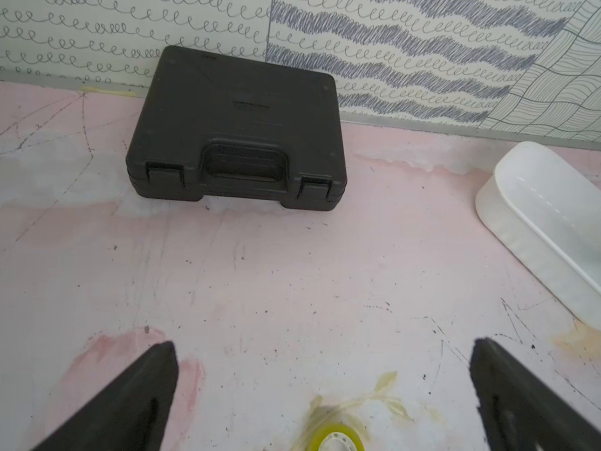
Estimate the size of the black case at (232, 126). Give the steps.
True size ~ 22.4 cm
Opposite edges: (138, 120), (341, 135)
Apparent size = sqrt((341 - 138)**2 + (135 - 120)**2) = 204 px
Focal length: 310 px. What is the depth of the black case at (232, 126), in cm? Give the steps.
Depth = focal length * true size / apparent size = 310 * 22.4 / 204 = 34.0 cm
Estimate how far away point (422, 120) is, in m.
0.570
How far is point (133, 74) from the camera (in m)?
0.448
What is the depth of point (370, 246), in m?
0.388
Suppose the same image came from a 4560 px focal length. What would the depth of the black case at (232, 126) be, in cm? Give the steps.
Depth = focal length * true size / apparent size = 4560 * 22.4 / 204 = 500.7 cm
